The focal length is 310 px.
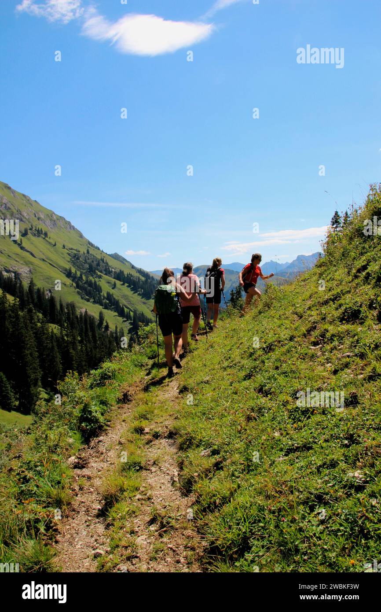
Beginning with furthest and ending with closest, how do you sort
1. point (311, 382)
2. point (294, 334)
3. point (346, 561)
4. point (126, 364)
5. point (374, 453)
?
point (126, 364), point (294, 334), point (311, 382), point (374, 453), point (346, 561)

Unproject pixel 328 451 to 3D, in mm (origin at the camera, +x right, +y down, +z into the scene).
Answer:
(1804, 1896, 4062)

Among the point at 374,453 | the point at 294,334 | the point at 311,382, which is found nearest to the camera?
the point at 374,453

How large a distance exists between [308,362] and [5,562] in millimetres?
5779

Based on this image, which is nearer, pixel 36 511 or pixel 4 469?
pixel 36 511

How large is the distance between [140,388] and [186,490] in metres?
5.00

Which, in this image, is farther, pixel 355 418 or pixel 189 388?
pixel 189 388

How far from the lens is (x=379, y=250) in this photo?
7.89 metres

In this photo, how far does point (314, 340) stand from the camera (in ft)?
22.7

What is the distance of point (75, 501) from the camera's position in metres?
5.36

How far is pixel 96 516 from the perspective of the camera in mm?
4992

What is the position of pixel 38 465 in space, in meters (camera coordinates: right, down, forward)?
(-2.90, 3.04, 5.91)

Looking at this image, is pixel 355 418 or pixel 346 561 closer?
pixel 346 561

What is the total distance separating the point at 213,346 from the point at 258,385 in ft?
15.1

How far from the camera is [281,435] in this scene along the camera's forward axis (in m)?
4.91

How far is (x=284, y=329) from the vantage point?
840cm

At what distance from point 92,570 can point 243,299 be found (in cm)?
1470

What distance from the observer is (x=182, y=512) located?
457cm

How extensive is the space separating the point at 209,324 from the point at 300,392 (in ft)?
32.1

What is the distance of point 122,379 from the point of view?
10.6 metres

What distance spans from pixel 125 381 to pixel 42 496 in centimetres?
522

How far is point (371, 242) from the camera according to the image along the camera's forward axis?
8.55 m

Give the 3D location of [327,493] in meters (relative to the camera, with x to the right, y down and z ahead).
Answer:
(1.58, 2.15, 3.56)
